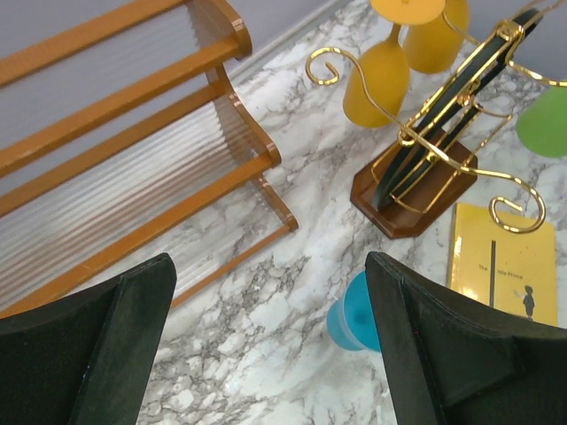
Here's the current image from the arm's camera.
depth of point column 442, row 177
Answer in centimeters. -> 56 centimeters.
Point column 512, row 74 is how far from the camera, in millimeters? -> 660 millimeters.
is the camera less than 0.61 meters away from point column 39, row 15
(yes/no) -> Yes.
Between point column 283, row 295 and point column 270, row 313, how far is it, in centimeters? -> 3 centimeters.
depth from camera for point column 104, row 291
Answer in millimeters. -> 97 millimeters.
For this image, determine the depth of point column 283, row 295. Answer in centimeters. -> 50 centimeters.
